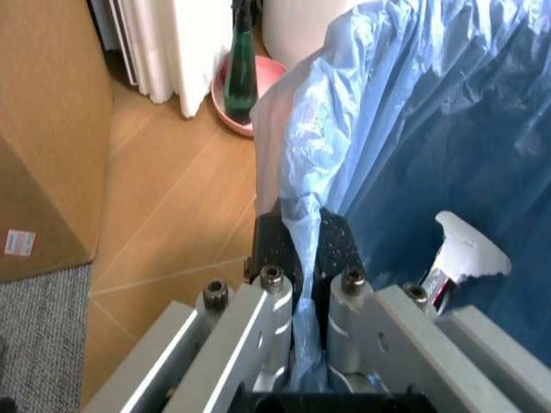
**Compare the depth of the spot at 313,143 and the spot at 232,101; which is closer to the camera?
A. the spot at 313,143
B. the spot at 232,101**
A

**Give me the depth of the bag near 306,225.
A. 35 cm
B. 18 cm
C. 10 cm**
C

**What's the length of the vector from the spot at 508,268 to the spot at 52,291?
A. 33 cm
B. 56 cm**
B

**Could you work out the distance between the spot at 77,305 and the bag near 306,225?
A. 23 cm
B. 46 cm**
B

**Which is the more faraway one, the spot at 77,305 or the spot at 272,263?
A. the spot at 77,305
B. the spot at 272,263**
A

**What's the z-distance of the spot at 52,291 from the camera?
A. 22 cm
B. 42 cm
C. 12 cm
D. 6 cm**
B

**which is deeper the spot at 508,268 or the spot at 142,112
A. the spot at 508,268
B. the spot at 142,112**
B

